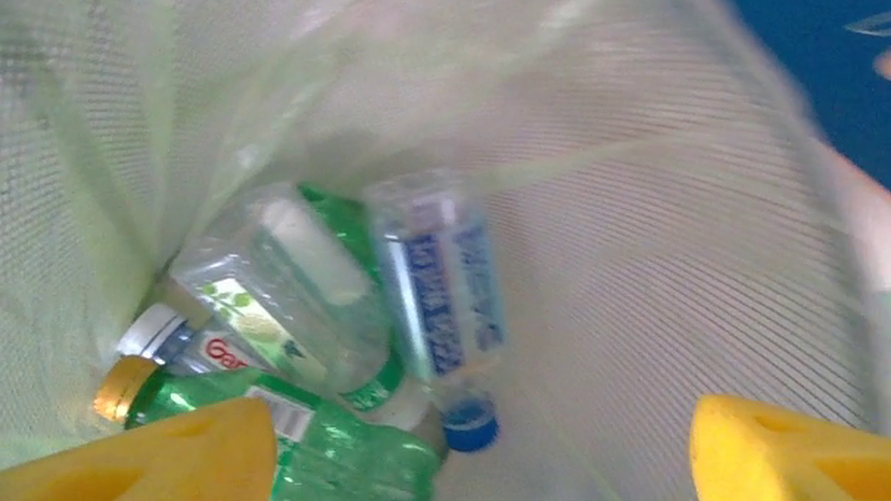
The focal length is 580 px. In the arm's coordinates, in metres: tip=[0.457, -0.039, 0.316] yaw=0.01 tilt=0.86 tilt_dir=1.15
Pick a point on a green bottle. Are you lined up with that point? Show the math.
Green bottle: at (346, 485)
Spot straight below the gripper: (293, 408)
Gap right in the picture ≈ 0.027 m
Gap up in the picture ≈ -0.034 m
Picture right, in the arm's axes = (cos(yaw), sin(yaw)) = (cos(0.01), sin(0.01)) = (1.000, 0.010)
Picture up, in the arm's axes = (-sin(yaw), cos(yaw)) = (-0.010, 1.000)
Move = gap right × picture right + gap up × picture up = 0.027 × (1.000, 0.010) + (-0.034) × (-0.010, 1.000) = (0.027, -0.034) m
Target = tip + move = (0.457, -0.039) + (0.027, -0.034) = (0.484, -0.073) m
Distance to move = √(0.027² + (-0.034)²) = 0.043 m
Lined up (within 0.02 m)? 0.043 ≥ 0.02, so no
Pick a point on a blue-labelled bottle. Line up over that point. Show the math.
Blue-labelled bottle: at (444, 279)
Spot straight below the gripper: (293, 408)
Gap right in the picture ≈ 0.065 m
Gap up in the picture ≈ 0.060 m
Picture right, in the arm's axes = (cos(yaw), sin(yaw)) = (cos(0.01), sin(0.01)) = (1.000, 0.010)
Picture up, in the arm's axes = (-sin(yaw), cos(yaw)) = (-0.010, 1.000)
Move = gap right × picture right + gap up × picture up = 0.065 × (1.000, 0.010) + 0.060 × (-0.010, 1.000) = (0.064, 0.061) m
Target = tip + move = (0.457, -0.039) + (0.064, 0.061) = (0.521, 0.022) m
Distance to move = √(0.064² + 0.061²) = 0.088 m
Lined up before moving (within 0.02 m)? 0.088 ≥ 0.02, so no
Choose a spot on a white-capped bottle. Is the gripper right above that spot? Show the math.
White-capped bottle: at (282, 302)
Spot straight below the gripper: (293, 408)
Gap right in the picture ≈ -0.010 m
Gap up in the picture ≈ 0.048 m
Picture right, in the arm's axes = (cos(yaw), sin(yaw)) = (cos(0.01), sin(0.01)) = (1.000, 0.010)
Picture up, in the arm's axes = (-sin(yaw), cos(yaw)) = (-0.010, 1.000)
Move = gap right × picture right + gap up × picture up = -0.010 × (1.000, 0.010) + 0.048 × (-0.010, 1.000) = (-0.010, 0.048) m
Target = tip + move = (0.457, -0.039) + (-0.010, 0.048) = (0.447, 0.009) m
Distance to move = √((-0.010)² + 0.048²) = 0.049 m
Lined up (within 0.02 m)? 0.049 ≥ 0.02, so no
